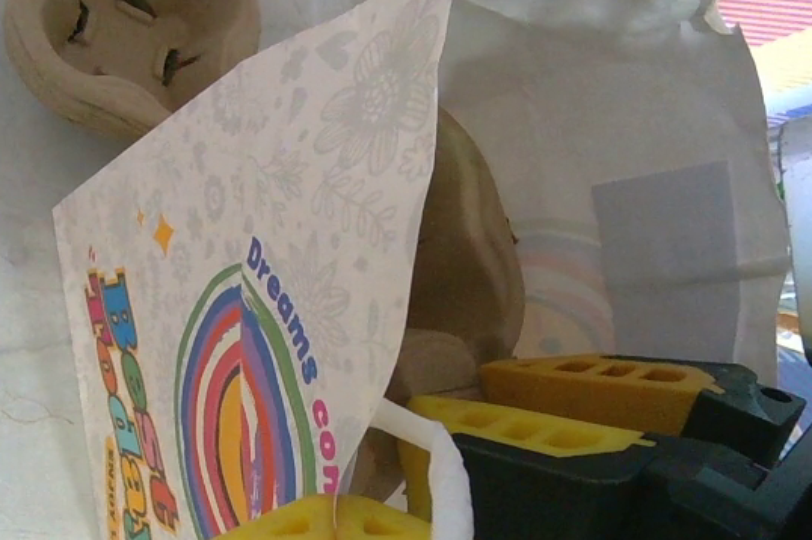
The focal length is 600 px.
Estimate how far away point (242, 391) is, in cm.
13.7
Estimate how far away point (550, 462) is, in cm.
10.9
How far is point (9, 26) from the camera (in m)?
0.237
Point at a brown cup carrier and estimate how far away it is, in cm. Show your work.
Position in the image: (119, 32)
Edges: (5, 40), (257, 40)
Size in pixels = 257 - 5 = 252 px
True size ≈ 11.1 cm
Distance = focal length * true size / size in pixels = 600 * 11.1 / 252 = 26.4 cm
